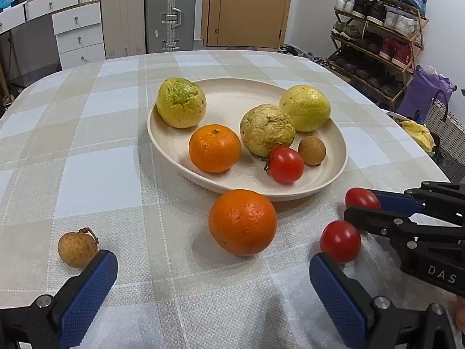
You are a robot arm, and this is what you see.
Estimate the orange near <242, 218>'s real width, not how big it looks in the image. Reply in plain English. To fit around the orange near <242, 218>, the fingers should spread 4.6 cm.
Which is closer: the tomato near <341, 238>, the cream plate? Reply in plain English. In the comparison between the tomato near <341, 238> and the cream plate, the closer to the camera is the tomato.
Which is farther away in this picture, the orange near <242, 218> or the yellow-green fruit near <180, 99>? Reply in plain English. Between the orange near <242, 218> and the yellow-green fruit near <180, 99>, the greater distance from the camera belongs to the yellow-green fruit.
